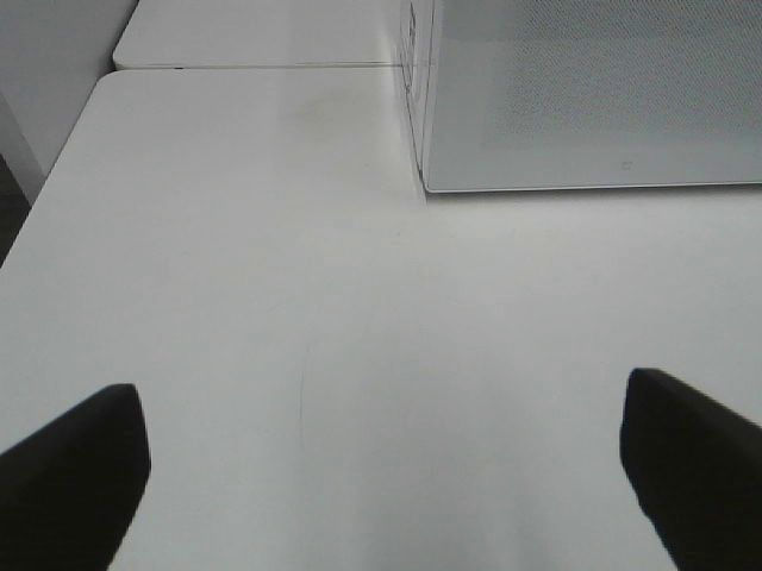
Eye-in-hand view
[request] For a straight-on approach to the microwave seen at x=532, y=94, what lateral and vertical repositioning does the gripper need first? A rough figure will do. Answer in a sentence.
[reply] I'd say 13 cm right and 3 cm up.
[request] What is the depth gap between the gripper fingertips and the microwave seen at x=532, y=94, along the approach direction only? A rough figure will do. Tell me briefly.
[reply] Estimated 38 cm.
